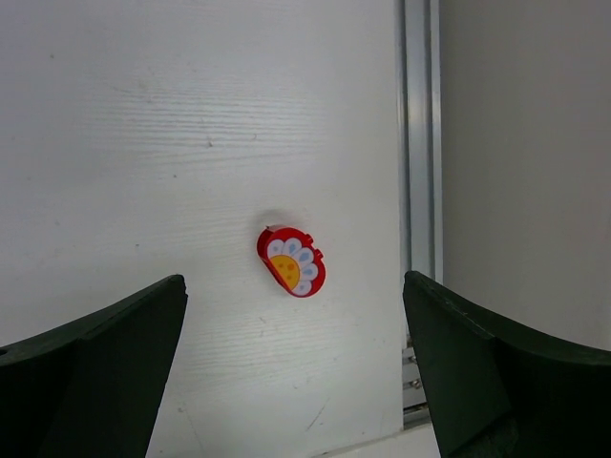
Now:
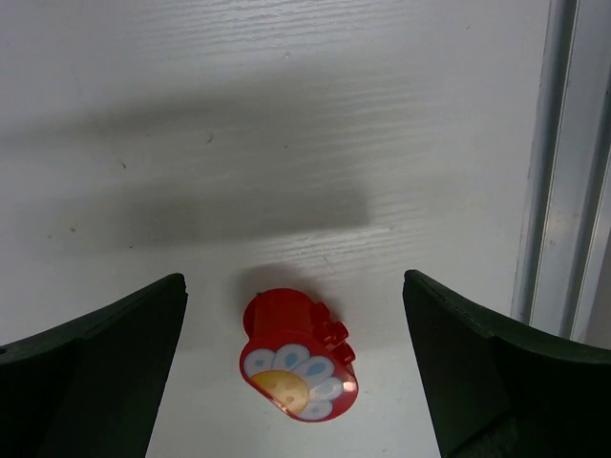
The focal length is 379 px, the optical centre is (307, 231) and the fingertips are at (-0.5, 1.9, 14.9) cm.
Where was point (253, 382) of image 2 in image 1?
[270, 263]
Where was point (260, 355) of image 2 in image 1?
[276, 243]
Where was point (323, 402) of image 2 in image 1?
[306, 281]
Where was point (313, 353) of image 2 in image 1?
[303, 245]
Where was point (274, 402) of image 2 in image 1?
[279, 280]
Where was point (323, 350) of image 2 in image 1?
[308, 244]
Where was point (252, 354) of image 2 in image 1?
[272, 242]
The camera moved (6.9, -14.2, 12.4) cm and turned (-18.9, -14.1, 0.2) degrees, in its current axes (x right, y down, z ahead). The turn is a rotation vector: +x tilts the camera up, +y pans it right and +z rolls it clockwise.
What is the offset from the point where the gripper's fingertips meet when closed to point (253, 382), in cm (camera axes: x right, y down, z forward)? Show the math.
Match in image 1: (270, 263)
Lens distortion: small
Without the rotation = (270, 263) rotated by (18.9, 14.1, -0.2) degrees = (365, 135)
Shift in y = 135 − 382 = -247 px
Pixels from centre = 135 − 231 = -96 px
Depth = (focal length × move down − pixels from centre × move ahead) / shift = (379 × (-14.2) − (-96) × 12.4) / (-247) = (-5381.8 − (-1190.4)) / (-247) = -4191.4 / (-247) = 17.0 cm
Right of the camera = (x − centre x) × depth / focal length = (253 − 307) × 17.0 / 379 = -2.4 cm
Down from the camera = (y − centre y) × depth / focal length = (382 − 231) × 17.0 / 379 = 6.8 cm
From the fingertips = (right, down, depth) − fingertips = (-2.4, 6.8, 17.0) − (-0.5, 1.9, 14.9) = (-1.9, 4.9, 2.1) cm
Would the fingertips close on that exact spot? no
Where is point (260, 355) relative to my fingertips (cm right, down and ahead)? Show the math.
Match in image 1: (276, 243)
Lens distortion: small
Without the rotation = (276, 243) rotated by (18.9, 14.1, -0.2) degrees = (371, 113)
Shift in y = 113 − 355 = -242 px
Pixels from centre = 113 − 231 = -118 px
Depth = (focal length × move down − pixels from centre × move ahead) / shift = (379 × (-14.2) − (-118) × 12.4) / (-242) = (-5381.8 − (-1463.2)) / (-242) = -3918.6 / (-242) = 16.2 cm
Right of the camera = (x − centre x) × depth / focal length = (260 − 307) × 16.2 / 379 = -2.0 cm
Down from the camera = (y − centre y) × depth / focal length = (355 − 231) × 16.2 / 379 = 5.3 cm
From the fingertips = (right, down, depth) − fingertips = (-2.0, 5.3, 16.2) − (-0.5, 1.9, 14.9) = (-1.5, 3.4, 1.3) cm
Would the fingertips close on that exact spot? no
